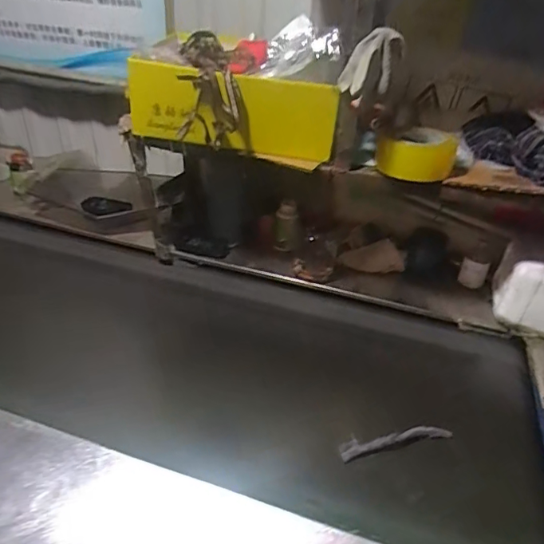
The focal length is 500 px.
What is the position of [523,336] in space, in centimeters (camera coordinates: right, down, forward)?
(44.9, 11.5, 89.1)

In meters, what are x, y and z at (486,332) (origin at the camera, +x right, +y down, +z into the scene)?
(0.387, 0.109, 0.902)

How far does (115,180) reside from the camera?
48.18 inches

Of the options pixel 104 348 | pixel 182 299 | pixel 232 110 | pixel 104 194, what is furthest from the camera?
pixel 104 194

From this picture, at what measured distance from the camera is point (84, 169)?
1.191 metres

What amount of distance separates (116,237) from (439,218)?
68.8cm

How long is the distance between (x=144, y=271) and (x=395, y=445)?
0.599 metres

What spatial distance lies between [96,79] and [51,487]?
81.4 cm

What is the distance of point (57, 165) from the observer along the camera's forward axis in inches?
45.35

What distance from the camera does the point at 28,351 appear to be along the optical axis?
112.8 cm

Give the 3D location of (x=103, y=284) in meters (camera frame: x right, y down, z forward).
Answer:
(-0.337, 0.025, 0.996)

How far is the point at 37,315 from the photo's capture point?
106.9 cm

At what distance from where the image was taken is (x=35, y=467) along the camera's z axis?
567mm

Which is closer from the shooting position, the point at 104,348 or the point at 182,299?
the point at 182,299

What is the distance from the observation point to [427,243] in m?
1.049

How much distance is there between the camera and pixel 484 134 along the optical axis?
0.845 metres

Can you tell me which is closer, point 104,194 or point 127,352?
point 127,352

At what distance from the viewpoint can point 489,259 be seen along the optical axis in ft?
3.299

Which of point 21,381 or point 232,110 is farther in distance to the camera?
point 21,381

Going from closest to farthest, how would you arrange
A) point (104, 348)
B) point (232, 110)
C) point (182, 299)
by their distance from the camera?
point (232, 110) → point (182, 299) → point (104, 348)

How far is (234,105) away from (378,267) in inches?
18.13

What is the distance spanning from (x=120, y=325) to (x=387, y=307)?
540 millimetres

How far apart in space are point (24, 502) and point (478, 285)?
88.0cm
